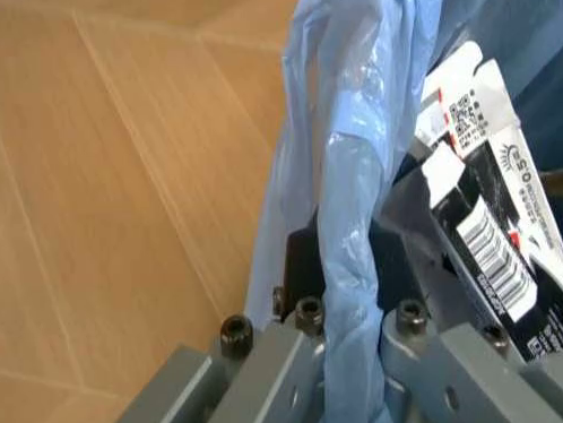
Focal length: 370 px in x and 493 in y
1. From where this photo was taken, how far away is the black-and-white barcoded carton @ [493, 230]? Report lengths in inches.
about 5.9 in
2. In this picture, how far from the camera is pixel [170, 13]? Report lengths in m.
about 0.583 m
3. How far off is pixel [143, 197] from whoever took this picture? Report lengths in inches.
about 18.4 in
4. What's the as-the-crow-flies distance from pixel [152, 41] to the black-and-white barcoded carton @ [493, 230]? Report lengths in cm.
about 53.3 cm
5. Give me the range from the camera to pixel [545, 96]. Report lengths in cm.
about 19.4 cm
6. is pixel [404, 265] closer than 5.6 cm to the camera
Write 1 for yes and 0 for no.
0
